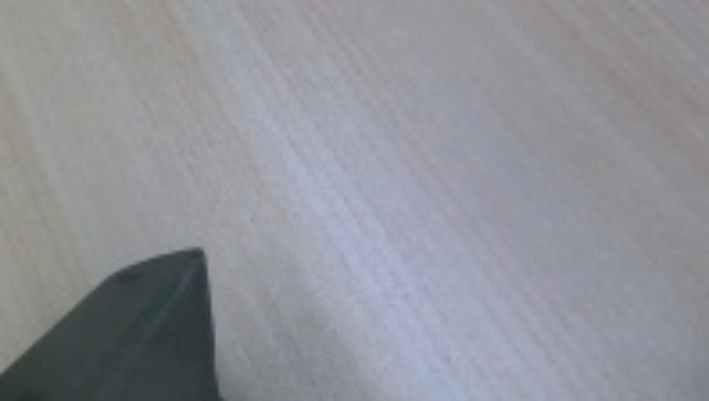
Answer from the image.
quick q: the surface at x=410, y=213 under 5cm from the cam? no
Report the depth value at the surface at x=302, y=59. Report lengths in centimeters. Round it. Roughly 14cm.
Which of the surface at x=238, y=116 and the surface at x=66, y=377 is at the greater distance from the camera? It's the surface at x=238, y=116.
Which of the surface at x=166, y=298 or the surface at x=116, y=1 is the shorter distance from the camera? The surface at x=166, y=298 is nearer the lens.
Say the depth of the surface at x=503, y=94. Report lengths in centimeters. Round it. Estimated at 13cm.
